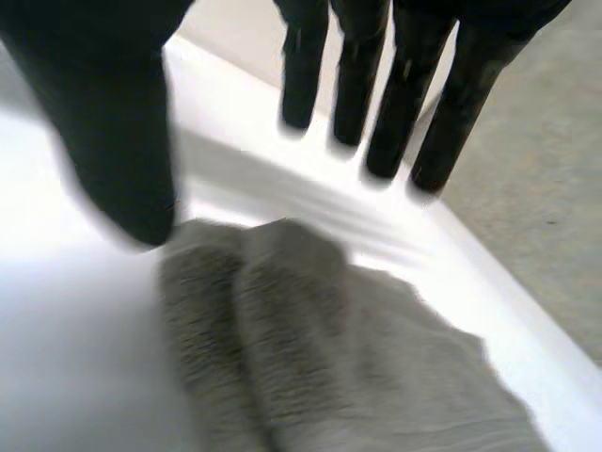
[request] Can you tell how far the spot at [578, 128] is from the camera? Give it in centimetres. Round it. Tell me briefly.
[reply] 58 centimetres from the camera.
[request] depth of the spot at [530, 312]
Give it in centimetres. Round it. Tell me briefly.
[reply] Around 51 centimetres.
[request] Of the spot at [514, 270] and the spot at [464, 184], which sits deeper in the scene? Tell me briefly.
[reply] The spot at [464, 184], by depth.
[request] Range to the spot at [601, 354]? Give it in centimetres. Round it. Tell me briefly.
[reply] Roughly 49 centimetres.
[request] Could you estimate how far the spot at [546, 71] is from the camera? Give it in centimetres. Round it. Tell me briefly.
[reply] It's about 64 centimetres away.
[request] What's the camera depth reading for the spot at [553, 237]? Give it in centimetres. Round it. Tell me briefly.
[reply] I'd say 57 centimetres.
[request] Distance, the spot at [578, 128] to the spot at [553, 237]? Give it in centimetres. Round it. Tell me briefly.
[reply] approx 18 centimetres
